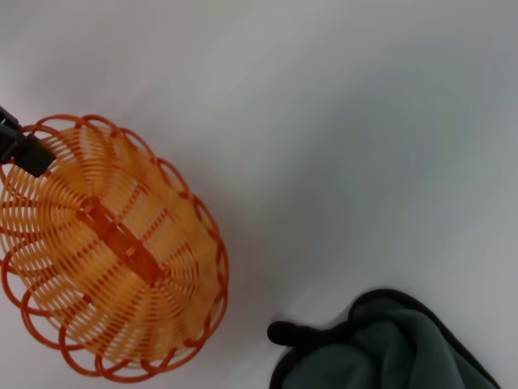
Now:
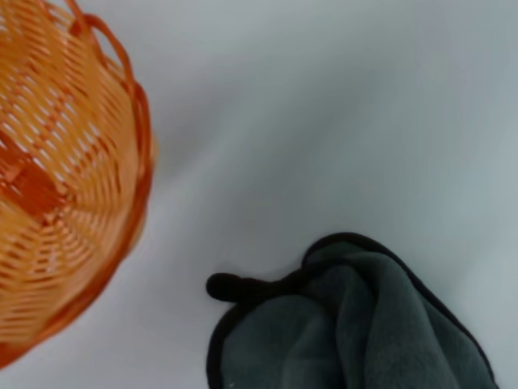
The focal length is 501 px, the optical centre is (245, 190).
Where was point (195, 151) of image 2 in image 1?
[257, 216]
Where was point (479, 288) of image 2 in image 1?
[500, 338]
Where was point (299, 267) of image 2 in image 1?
[347, 318]
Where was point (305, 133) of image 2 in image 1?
[350, 202]
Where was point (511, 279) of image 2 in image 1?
out of view
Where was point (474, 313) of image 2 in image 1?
[496, 360]
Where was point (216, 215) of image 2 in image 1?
[275, 270]
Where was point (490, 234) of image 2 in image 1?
[510, 292]
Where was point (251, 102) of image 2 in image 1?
[304, 175]
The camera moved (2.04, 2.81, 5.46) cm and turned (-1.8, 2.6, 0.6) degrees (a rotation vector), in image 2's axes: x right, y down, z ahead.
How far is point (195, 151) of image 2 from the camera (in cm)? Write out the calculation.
Same point in image 1: (257, 216)
Lens distortion: small
Corrected for the turn = (257, 216) rotated by (1.8, -2.6, -0.6) degrees = (234, 200)
Disparity in y = 200 - 151 = 49 px
Pixels from centre = 200 - 190 = 10 px
Depth = (focal length * move down - pixels from centre * move ahead) / disparity = (501 * 2.81 - 10 * 5.46) / 49 = (1407.81 - 54.6) / 49 = 1353.21 / 49 = 27.6 cm
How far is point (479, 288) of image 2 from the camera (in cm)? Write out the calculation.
Same point in image 1: (500, 338)
Lens distortion: small
Corrected for the turn = (500, 338) rotated by (1.8, -2.6, -0.6) degrees = (471, 316)
Disparity in y = 316 - 288 = 28 px
Pixels from centre = 316 - 190 = 126 px
Depth = (focal length * move down - pixels from centre * move ahead) / disparity = (501 * 2.81 - 126 * 5.46) / 28 = (1407.81 - 687.96) / 28 = 719.85 / 28 = 25.7 cm
